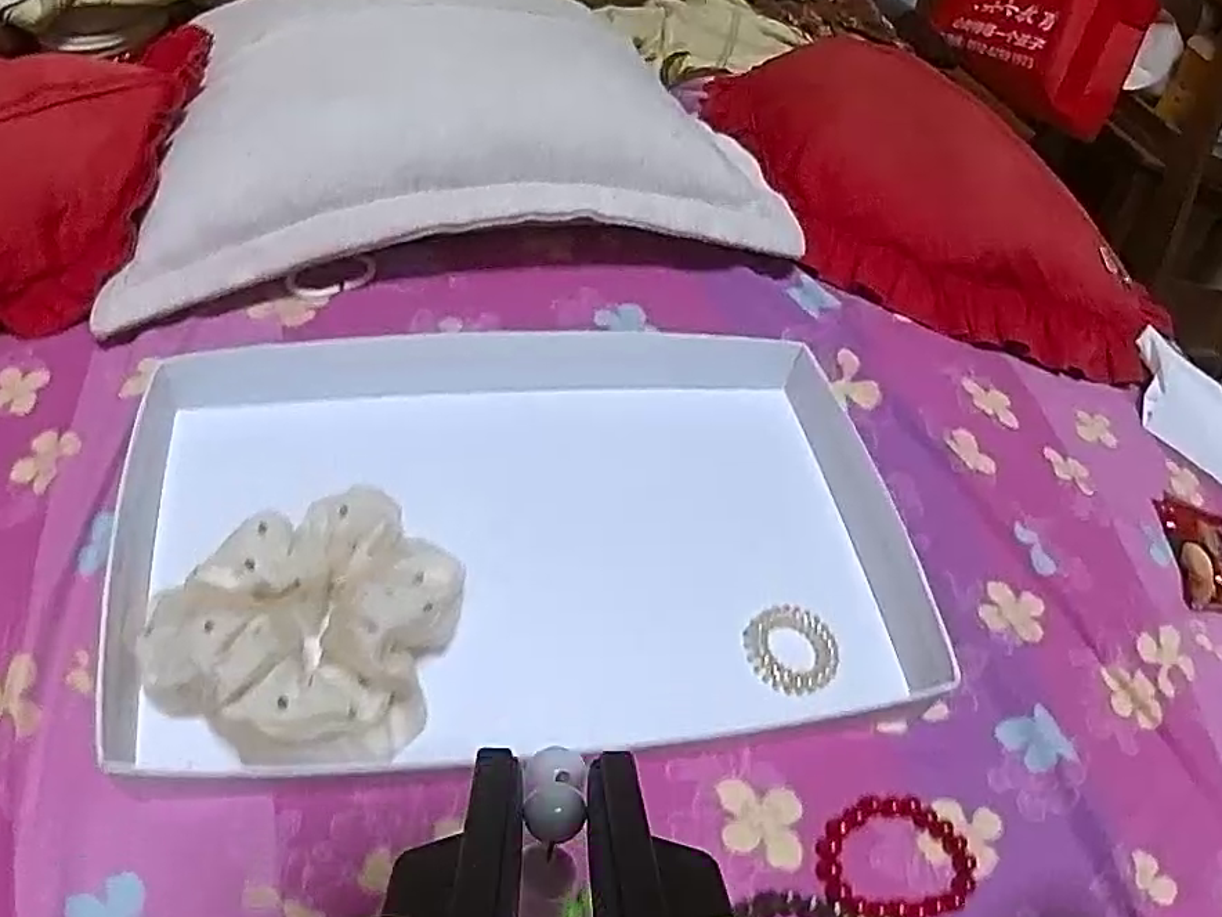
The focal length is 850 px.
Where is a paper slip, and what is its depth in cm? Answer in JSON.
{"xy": [1199, 414], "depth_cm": 50.1}
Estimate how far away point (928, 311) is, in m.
0.519
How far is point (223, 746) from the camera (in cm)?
30.1
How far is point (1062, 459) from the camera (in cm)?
46.5
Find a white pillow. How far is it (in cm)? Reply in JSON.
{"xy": [449, 130], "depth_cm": 42.4}
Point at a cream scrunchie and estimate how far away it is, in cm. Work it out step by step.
Position in the image: (300, 621)
Opposite edges: (216, 550), (412, 733)
Span in pixels = √((412 - 216)² + (733 - 550)²) = 268 px
Actual span ≈ 10.3 cm
Depth = focal length · actual span / span in pixels = 850 · 10.3 / 268 = 32.7 cm
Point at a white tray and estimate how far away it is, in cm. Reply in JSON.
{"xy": [892, 559], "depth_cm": 36.9}
